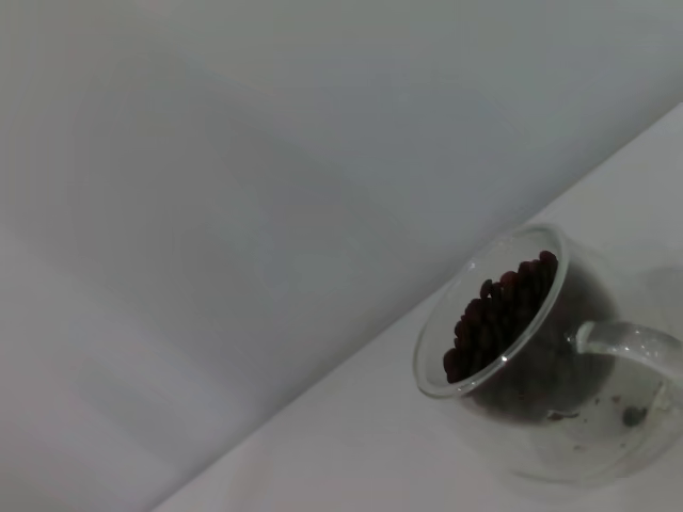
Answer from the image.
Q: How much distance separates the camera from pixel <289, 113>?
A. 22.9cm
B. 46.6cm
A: B
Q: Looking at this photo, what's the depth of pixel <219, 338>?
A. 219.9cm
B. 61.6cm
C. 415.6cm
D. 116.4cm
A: B
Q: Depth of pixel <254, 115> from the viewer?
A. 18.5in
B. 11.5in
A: A
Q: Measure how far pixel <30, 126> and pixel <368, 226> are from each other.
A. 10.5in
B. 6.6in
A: A
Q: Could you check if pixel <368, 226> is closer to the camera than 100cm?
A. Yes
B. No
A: A
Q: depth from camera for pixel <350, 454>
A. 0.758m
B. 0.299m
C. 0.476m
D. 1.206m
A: C
